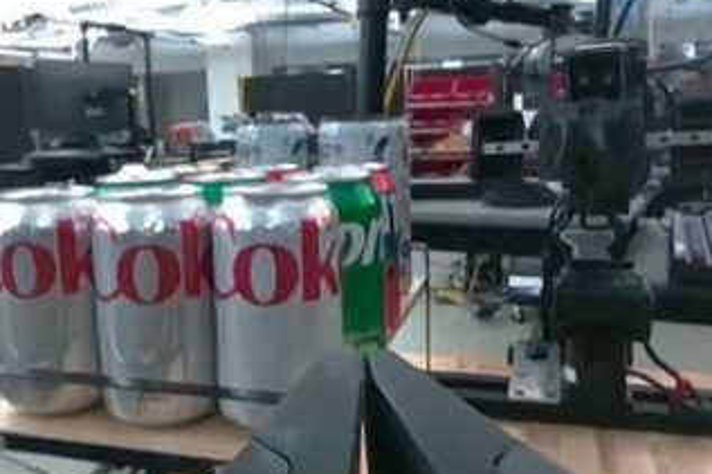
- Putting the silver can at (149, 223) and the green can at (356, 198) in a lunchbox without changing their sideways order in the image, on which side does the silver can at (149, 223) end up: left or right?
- left
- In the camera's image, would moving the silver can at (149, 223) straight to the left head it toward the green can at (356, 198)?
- no
